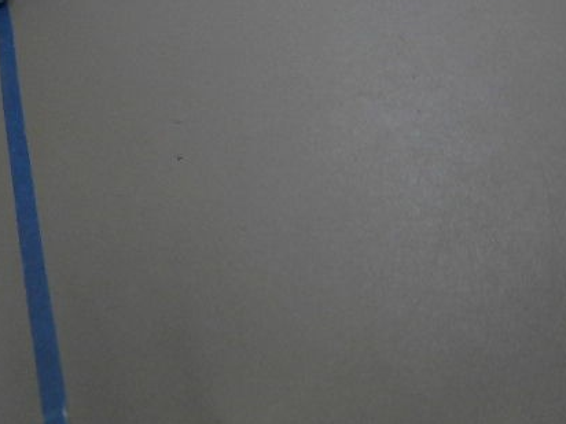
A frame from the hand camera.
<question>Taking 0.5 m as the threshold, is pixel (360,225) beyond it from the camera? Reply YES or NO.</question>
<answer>NO</answer>
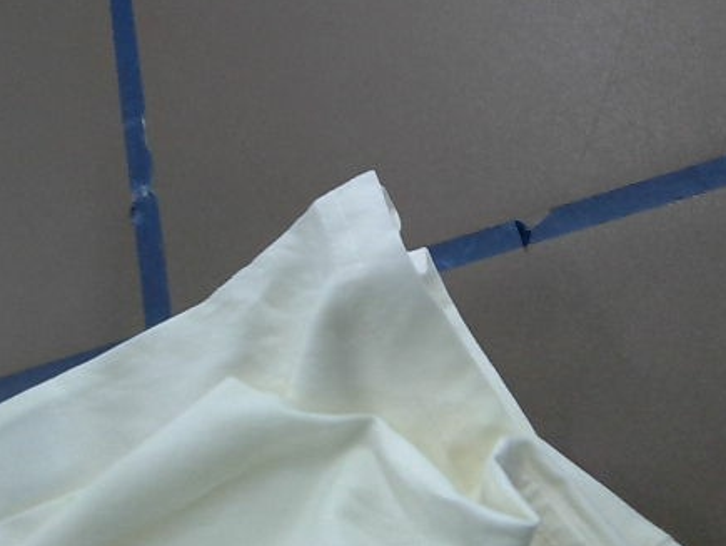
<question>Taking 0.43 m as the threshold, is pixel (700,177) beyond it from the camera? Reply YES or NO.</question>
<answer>NO</answer>
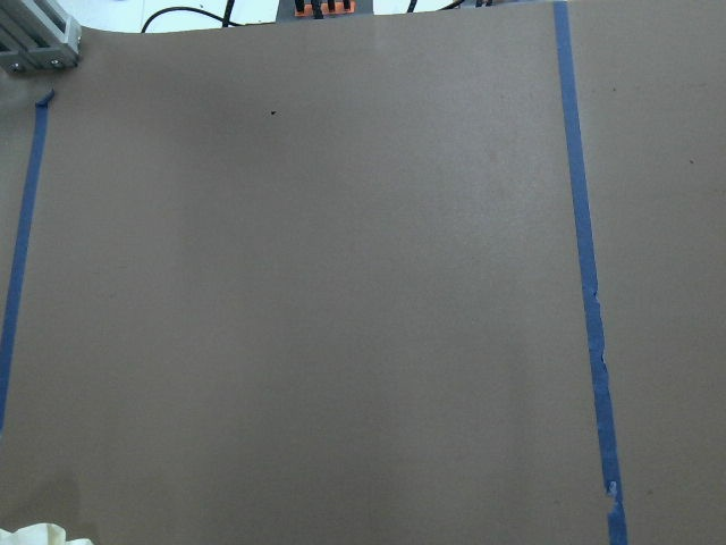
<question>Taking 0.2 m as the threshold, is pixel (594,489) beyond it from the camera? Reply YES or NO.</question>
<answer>YES</answer>
